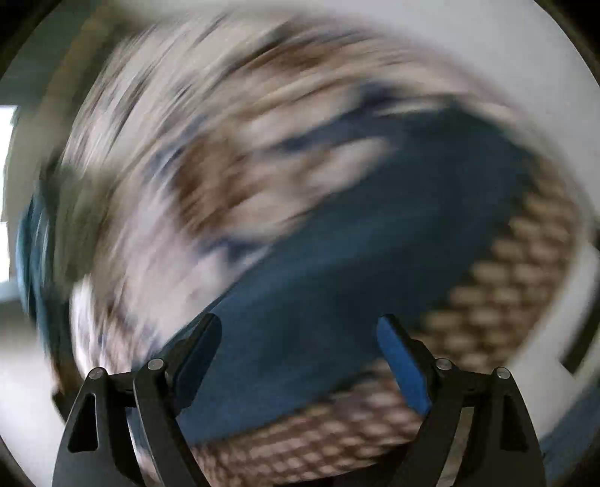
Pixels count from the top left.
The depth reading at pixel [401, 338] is 84 mm.
